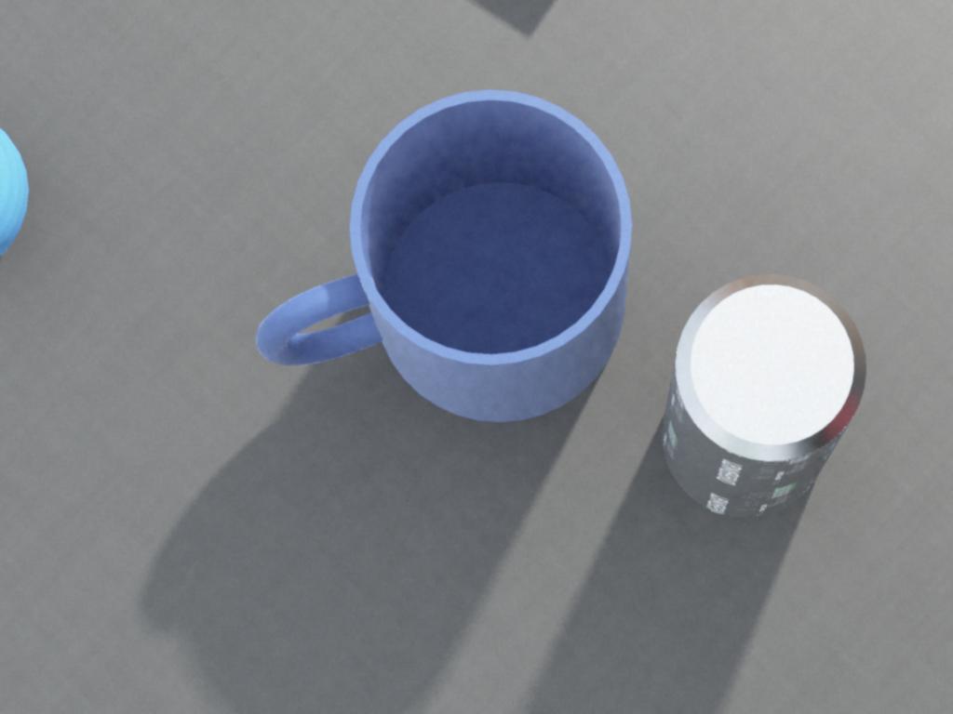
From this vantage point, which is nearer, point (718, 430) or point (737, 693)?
point (718, 430)

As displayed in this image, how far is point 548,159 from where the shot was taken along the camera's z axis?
89.1 cm

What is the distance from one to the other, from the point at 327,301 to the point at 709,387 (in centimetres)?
12.3

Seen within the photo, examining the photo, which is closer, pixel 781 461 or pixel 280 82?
pixel 781 461

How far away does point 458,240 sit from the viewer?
934mm

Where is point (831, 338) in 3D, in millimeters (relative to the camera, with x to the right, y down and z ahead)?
(98, -5, 792)

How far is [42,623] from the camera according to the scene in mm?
920

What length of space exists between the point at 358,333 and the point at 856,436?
164 millimetres

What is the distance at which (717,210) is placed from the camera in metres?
0.94

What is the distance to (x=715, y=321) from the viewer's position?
794 mm

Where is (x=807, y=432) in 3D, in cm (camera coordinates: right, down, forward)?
(9.1, 2.1, 78.7)

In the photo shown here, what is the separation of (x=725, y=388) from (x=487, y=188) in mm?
173

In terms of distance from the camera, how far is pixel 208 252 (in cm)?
94.0

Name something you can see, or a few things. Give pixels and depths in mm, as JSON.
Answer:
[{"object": "mug", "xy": [478, 259], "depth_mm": 932}]

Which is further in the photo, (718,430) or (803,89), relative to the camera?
(803,89)

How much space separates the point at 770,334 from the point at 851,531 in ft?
0.47

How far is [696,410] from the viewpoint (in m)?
0.79

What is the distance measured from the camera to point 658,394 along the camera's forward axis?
0.93m
